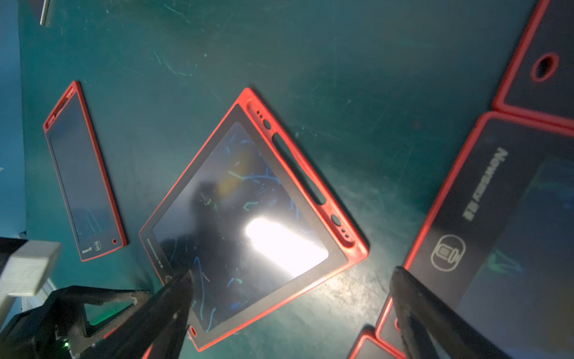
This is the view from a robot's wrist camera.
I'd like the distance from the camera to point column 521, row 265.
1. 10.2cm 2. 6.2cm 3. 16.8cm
1. 10.2cm
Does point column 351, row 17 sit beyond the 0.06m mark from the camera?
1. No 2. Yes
2. Yes
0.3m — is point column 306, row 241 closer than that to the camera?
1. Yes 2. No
1. Yes
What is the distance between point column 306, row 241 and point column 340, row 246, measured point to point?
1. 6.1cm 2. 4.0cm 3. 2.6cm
3. 2.6cm
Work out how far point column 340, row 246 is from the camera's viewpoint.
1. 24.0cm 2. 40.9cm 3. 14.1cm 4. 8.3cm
3. 14.1cm
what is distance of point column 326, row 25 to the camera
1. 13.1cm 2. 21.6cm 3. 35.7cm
1. 13.1cm
